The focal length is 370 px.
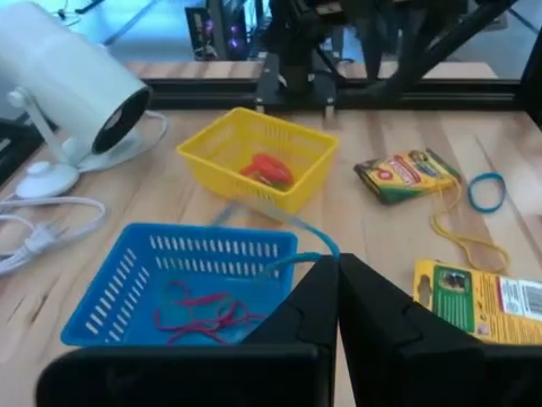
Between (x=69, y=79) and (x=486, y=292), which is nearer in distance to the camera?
(x=486, y=292)

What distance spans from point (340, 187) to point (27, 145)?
0.43 m

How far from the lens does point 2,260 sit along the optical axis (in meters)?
0.39

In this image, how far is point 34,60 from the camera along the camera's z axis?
1.355ft

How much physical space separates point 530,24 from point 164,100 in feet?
11.39

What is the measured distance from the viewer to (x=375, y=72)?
327 mm

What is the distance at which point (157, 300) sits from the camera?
13.30 inches

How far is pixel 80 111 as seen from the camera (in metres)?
0.43

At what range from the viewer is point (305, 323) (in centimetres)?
6.4

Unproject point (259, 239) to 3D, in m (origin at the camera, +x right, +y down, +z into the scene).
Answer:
(-0.009, 0.031, 0.318)

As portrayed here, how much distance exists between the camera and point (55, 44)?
420 millimetres

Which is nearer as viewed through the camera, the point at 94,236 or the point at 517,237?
the point at 517,237

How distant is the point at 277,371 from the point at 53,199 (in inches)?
18.95

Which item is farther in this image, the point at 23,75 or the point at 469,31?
the point at 469,31

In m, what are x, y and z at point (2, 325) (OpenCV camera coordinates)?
(-0.233, 0.106, 0.339)

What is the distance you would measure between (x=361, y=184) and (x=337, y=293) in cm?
37.3

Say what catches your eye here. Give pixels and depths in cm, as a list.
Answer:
- blue bin (123, 296): 32.0 cm

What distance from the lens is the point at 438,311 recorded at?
29.5 centimetres
